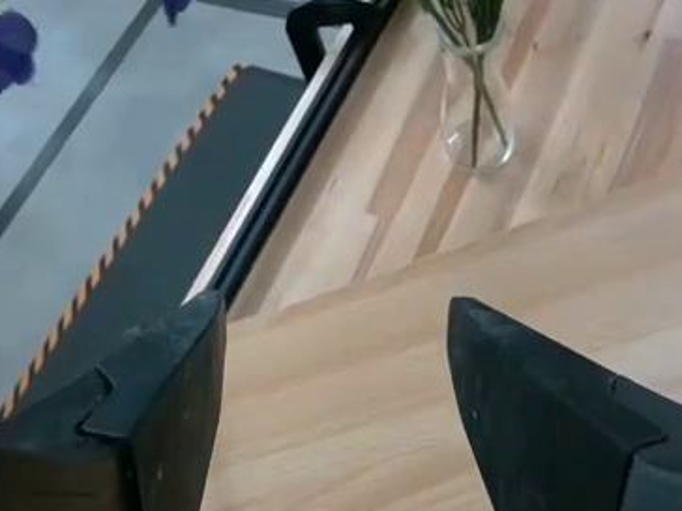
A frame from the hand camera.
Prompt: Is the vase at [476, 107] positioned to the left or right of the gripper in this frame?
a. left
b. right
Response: b

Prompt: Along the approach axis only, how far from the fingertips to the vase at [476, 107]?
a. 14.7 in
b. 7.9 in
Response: a

